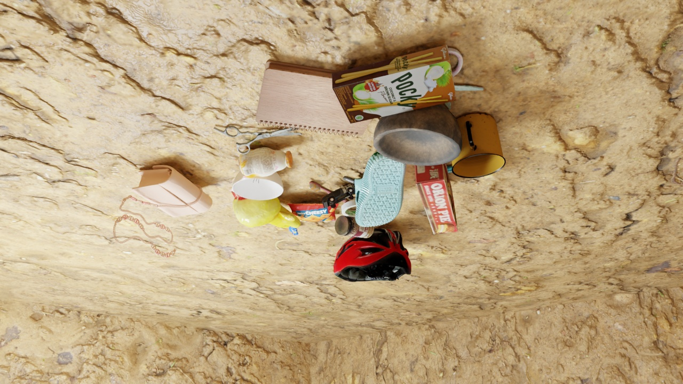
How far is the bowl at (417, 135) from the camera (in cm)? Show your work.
Edge pixels: (373, 137), (461, 137)
True size ≈ 16.4 cm
Size in the image = 461 - 373 = 88 px
Focal length ≈ 490 px
Depth = focal length · true size / size in the image = 490 · 16.4 / 88 = 91.3 cm
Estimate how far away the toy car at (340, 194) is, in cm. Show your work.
Edge pixels: (323, 205), (354, 186)
True size ≈ 8.8 cm
Size in the image = √((354 - 323)² + (205 - 186)²) = 36 px
Depth = focal length · true size / size in the image = 490 · 8.8 / 36 = 119.8 cm
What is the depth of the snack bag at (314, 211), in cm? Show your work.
Edge pixels: (291, 212), (335, 212)
True size ≈ 11.7 cm
Size in the image = 335 - 291 = 44 px
Depth = focal length · true size / size in the image = 490 · 11.7 / 44 = 130.3 cm
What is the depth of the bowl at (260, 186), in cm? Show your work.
Edge pixels: (231, 186), (283, 187)
True size ≈ 11.8 cm
Size in the image = √((283 - 231)² + (187 - 186)²) = 52 px
Depth = focal length · true size / size in the image = 490 · 11.8 / 52 = 111.2 cm
